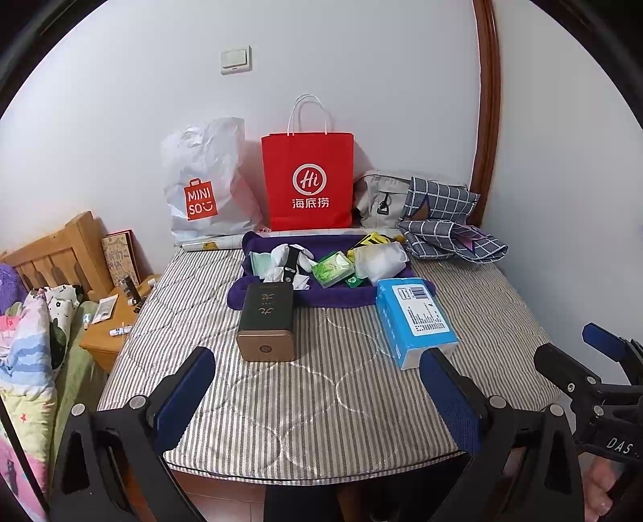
| depth reading for the wooden nightstand | 24.2 inches |
| distance pixel (376,463) to pixel (338,475) | 2.0 inches |
| pixel (497,307) camera range | 17.5 inches |
| range to the red paper bag | 23.3 inches |
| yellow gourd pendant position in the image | no yellow gourd pendant visible |
| can see the white plastic bag | true |
